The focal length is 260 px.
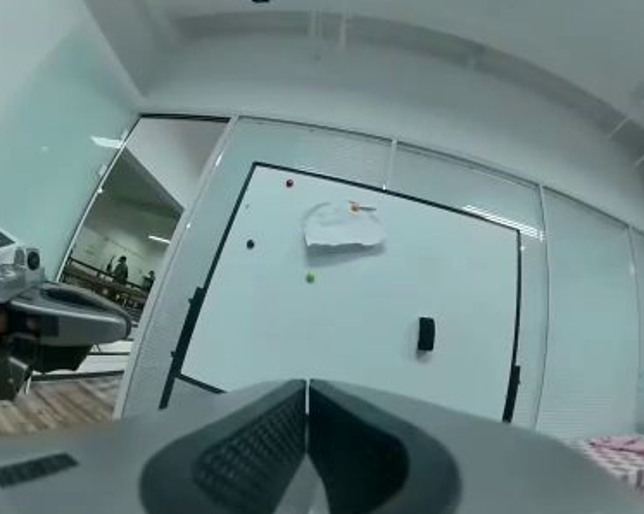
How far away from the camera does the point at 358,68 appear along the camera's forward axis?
5.371 ft

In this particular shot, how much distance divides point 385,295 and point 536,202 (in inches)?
54.72

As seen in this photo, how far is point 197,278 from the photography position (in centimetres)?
112.0

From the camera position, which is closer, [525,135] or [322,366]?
[322,366]

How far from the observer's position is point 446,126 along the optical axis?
5.011 feet

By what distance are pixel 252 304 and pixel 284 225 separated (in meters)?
0.291

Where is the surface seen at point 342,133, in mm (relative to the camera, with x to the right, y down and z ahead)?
(125, -721, 1437)

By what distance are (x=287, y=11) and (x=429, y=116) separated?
1.387m

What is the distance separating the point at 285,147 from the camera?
138.3cm

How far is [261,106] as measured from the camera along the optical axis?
148.0cm

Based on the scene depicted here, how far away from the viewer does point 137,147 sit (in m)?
1.609

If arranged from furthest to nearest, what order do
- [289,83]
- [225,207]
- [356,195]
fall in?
1. [289,83]
2. [225,207]
3. [356,195]

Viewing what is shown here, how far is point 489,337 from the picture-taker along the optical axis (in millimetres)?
796

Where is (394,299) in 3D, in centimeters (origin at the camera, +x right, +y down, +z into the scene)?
(23.6, 13.7, 82.9)

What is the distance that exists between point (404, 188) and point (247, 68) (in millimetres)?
1432

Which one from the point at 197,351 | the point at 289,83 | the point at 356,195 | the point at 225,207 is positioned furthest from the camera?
the point at 289,83

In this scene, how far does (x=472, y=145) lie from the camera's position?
4.907 feet

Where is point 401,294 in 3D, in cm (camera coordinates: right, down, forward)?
(26.1, 12.2, 83.8)

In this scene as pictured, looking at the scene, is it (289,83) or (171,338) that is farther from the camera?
(289,83)

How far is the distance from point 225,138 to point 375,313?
127.1 centimetres

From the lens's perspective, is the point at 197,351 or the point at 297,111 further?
the point at 297,111

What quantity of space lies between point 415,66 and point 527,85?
960 millimetres

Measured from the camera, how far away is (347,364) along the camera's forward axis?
0.744 meters
